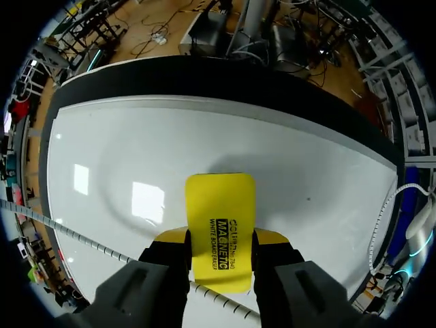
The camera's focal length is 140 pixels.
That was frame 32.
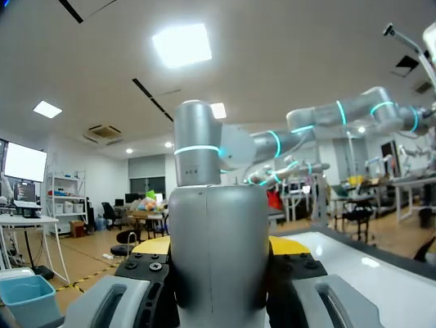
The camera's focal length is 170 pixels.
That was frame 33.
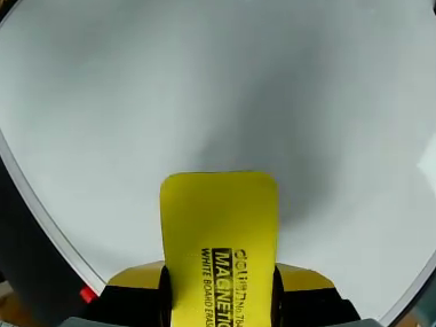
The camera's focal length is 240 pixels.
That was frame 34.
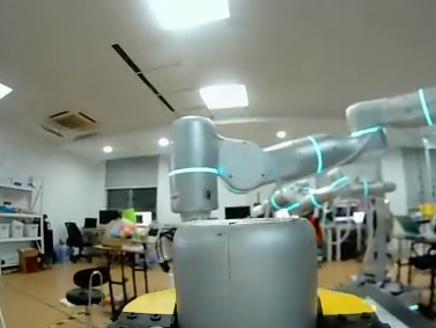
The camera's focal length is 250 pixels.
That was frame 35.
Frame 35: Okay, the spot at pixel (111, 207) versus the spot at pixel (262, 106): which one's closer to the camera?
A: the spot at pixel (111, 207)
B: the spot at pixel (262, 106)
B
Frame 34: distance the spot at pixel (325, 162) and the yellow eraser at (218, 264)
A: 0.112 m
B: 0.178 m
A
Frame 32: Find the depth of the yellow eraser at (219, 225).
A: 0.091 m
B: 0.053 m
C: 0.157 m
A
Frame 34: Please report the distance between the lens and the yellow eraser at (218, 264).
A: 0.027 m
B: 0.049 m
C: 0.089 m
C
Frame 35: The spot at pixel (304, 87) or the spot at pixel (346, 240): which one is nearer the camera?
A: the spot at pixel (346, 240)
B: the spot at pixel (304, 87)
B
